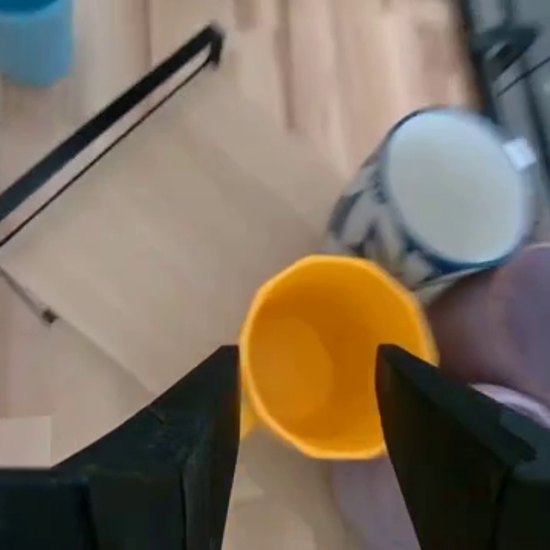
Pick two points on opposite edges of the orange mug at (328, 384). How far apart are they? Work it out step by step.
Physical size ≈ 9.0 cm
Edge pixels: (308, 456), (363, 259)
Size in the image = √((363 - 308)² + (456 - 259)²) = 205 px
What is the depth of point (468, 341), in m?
0.255
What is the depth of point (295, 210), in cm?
33.9
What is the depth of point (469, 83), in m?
0.611
